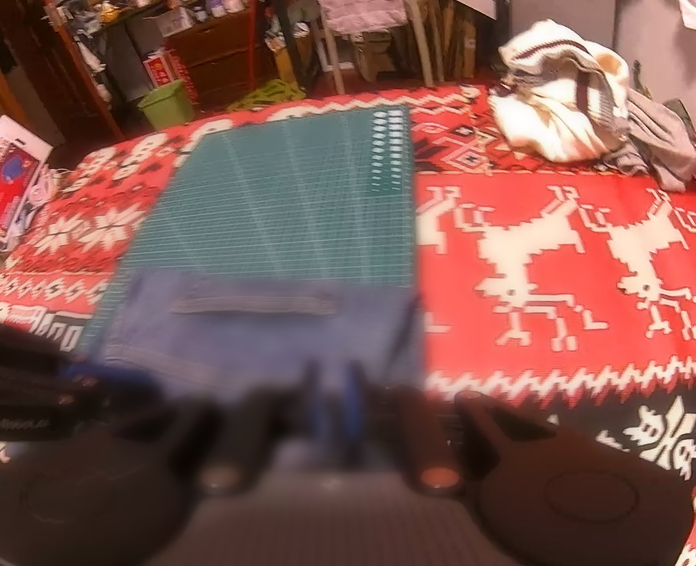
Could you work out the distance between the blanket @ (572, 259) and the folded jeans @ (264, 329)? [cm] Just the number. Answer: 23
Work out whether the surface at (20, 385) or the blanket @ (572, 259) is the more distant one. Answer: blanket @ (572, 259)
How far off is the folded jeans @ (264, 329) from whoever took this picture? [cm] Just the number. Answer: 22
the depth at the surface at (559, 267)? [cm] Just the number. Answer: 25
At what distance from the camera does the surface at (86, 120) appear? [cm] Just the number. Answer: 196
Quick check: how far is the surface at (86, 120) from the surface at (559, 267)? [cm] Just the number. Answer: 285
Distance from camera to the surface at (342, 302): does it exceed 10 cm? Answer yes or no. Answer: yes
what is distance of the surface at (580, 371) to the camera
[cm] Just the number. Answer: 20
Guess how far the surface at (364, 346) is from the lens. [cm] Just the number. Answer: 20
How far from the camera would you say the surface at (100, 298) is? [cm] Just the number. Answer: 32
